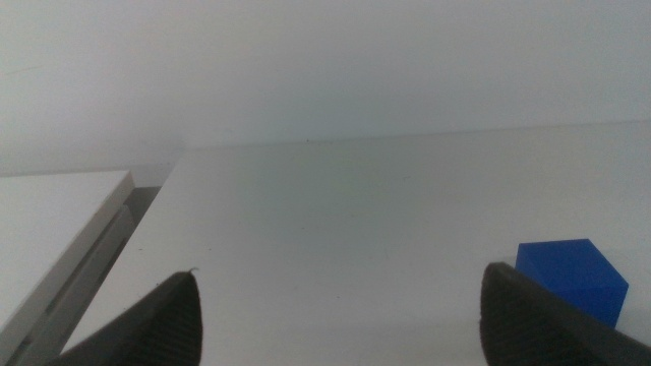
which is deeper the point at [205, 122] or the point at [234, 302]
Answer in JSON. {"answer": "point at [205, 122]"}
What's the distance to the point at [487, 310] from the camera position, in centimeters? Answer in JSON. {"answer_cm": 11.3}
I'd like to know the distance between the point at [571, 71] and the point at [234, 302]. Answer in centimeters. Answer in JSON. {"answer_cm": 49.4}
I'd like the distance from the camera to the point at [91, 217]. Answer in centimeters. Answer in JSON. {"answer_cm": 50.3}
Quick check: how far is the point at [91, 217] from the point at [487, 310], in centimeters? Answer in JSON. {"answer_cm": 49.1}
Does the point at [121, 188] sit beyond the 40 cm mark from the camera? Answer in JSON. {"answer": true}
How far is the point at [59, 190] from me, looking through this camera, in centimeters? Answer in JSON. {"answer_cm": 56.1}
